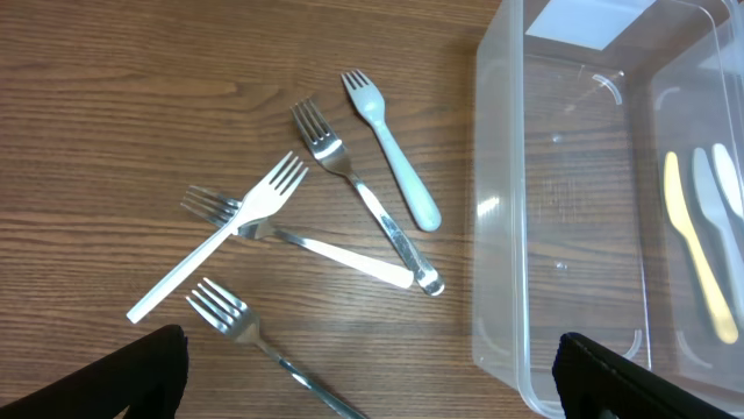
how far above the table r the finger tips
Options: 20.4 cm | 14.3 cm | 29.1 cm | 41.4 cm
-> 20.4 cm
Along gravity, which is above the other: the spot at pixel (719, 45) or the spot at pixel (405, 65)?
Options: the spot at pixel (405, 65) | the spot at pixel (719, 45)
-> the spot at pixel (719, 45)
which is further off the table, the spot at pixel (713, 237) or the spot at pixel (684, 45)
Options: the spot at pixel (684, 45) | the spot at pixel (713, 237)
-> the spot at pixel (684, 45)
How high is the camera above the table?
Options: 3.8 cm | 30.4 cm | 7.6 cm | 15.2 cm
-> 30.4 cm
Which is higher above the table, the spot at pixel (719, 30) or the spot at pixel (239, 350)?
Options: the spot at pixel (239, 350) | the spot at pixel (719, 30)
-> the spot at pixel (719, 30)
